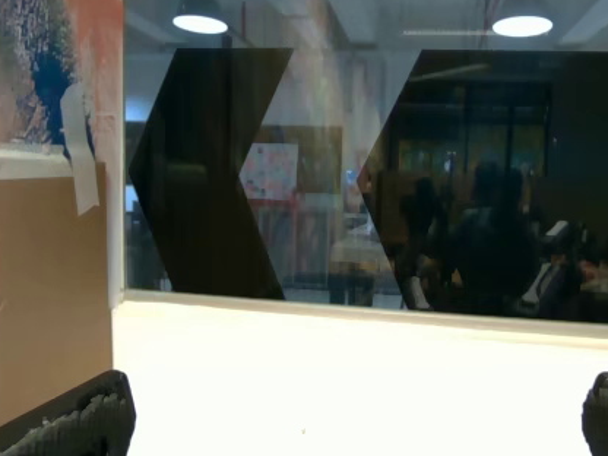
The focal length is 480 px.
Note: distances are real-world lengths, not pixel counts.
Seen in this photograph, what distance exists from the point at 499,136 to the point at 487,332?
1.005 feet

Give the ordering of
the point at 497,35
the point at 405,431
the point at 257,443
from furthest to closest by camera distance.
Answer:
the point at 257,443, the point at 405,431, the point at 497,35

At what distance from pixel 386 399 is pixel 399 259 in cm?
23.0

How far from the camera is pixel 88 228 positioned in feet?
2.558

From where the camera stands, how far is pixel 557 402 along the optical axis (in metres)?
0.697

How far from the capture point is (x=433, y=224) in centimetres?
74.2

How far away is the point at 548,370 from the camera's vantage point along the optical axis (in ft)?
2.285

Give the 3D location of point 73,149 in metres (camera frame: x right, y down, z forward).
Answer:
(-0.341, -0.117, 0.746)

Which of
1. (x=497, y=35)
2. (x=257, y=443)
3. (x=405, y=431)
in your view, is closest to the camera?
(x=497, y=35)

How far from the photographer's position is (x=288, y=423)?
0.801 meters

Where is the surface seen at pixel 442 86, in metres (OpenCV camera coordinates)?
(0.215, -0.220, 0.721)

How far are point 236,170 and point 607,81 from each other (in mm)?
598

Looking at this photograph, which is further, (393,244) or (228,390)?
(228,390)

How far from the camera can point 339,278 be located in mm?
786

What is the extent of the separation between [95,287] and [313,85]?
47.9 cm

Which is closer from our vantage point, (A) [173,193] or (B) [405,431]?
(B) [405,431]

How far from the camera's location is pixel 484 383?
721mm

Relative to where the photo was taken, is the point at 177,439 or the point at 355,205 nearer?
the point at 355,205

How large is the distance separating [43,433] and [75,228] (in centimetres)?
74.1

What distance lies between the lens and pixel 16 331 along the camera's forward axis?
26.06 inches

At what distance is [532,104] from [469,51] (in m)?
0.126

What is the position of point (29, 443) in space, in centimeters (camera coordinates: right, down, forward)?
(-4.0, 3.2, 7.4)

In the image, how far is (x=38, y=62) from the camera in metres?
0.684
